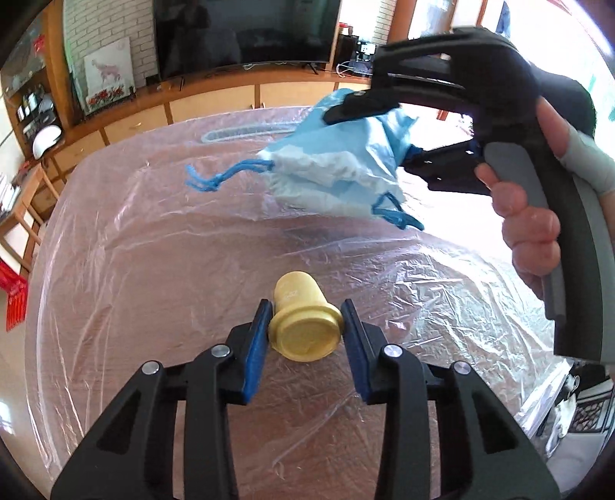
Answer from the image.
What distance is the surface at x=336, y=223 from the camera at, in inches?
About 7.0 in from the camera.
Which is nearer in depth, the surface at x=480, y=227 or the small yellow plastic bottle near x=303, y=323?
I'd say the small yellow plastic bottle near x=303, y=323.
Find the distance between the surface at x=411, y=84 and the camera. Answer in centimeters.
It's roughly 9.2 cm from the lens.
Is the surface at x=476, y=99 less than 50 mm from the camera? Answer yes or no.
no
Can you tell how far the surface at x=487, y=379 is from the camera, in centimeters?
Somewhere near 11.6 cm.
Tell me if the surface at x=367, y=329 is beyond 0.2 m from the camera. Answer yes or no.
no
